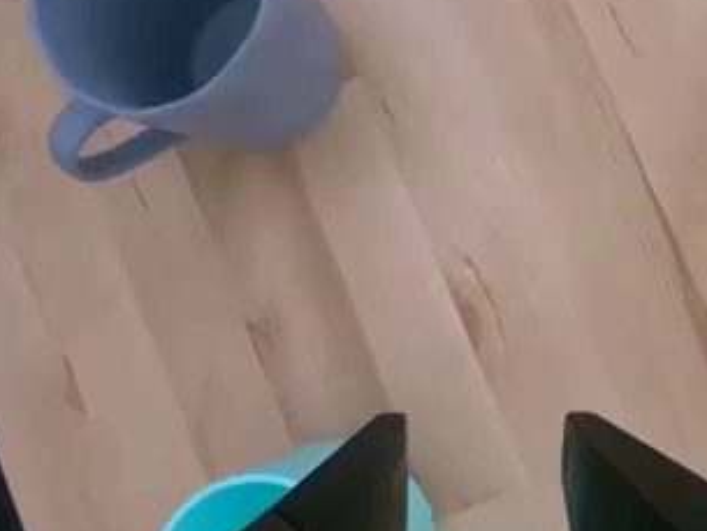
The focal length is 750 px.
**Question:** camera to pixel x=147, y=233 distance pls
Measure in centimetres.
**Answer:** 35.9 cm

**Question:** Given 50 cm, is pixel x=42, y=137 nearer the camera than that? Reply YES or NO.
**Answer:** YES

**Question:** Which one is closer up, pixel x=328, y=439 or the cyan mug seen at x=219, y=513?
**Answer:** the cyan mug seen at x=219, y=513

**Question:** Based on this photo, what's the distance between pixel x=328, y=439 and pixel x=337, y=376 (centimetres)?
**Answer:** 2.8 cm

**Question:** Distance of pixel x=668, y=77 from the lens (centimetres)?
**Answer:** 29.3 cm

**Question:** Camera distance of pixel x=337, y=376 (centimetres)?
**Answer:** 32.6 cm

